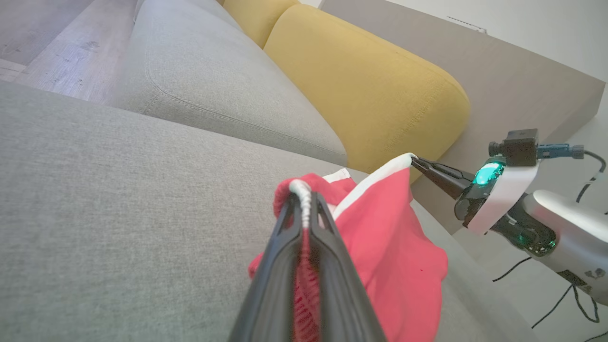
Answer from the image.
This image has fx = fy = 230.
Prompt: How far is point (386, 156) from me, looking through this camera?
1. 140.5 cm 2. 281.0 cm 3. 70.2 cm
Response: 3. 70.2 cm

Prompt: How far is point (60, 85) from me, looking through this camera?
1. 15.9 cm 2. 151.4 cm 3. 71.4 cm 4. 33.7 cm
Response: 3. 71.4 cm

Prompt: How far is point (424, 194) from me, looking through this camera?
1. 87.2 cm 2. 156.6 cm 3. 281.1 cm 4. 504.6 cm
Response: 1. 87.2 cm

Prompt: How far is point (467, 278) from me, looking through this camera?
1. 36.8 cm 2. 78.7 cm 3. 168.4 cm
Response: 1. 36.8 cm

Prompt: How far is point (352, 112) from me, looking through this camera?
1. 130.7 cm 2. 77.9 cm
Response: 2. 77.9 cm

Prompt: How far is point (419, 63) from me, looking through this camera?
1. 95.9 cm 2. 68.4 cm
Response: 2. 68.4 cm

